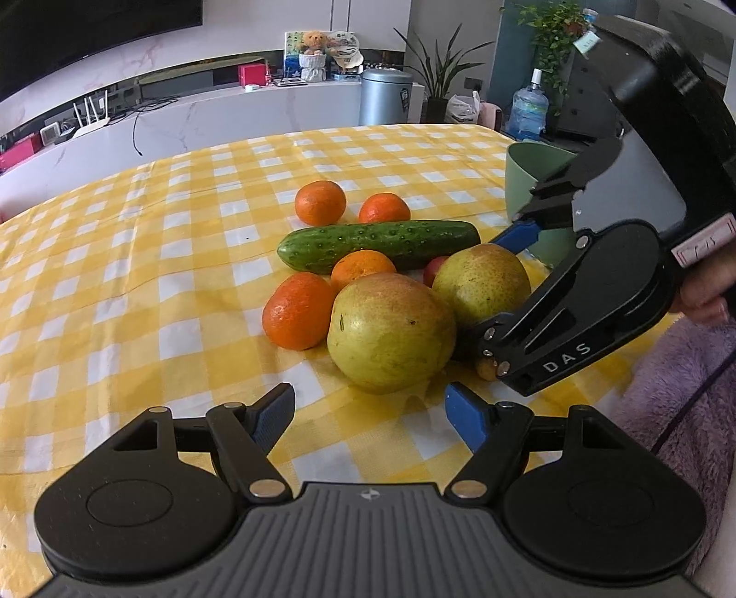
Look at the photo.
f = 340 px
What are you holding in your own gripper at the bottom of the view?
Nothing, the jaws are open and empty.

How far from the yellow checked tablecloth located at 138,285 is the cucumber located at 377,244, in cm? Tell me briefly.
20.1 cm or so.

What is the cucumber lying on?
The cucumber is lying on the yellow and white checked tablecloth.

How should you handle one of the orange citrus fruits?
Grip it gently to avoid squashing it.

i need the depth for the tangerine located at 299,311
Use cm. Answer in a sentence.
Its depth is about 19.4 cm.

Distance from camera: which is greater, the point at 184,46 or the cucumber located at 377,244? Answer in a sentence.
The point at 184,46 is further.

